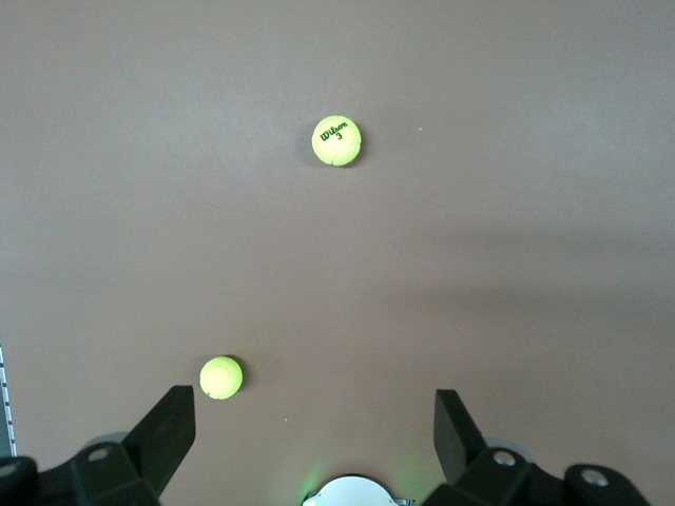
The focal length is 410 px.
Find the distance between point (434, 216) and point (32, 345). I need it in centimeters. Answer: Roughly 73.6 cm.
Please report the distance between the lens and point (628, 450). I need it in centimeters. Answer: I'd say 67.5 cm.
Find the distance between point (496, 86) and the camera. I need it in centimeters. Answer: Point (496, 86) sits about 58.1 cm away.
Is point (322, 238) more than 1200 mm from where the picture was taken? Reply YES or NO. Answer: NO
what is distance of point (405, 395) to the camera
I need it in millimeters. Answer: That's 688 mm.
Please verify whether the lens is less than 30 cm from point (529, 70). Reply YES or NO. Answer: NO
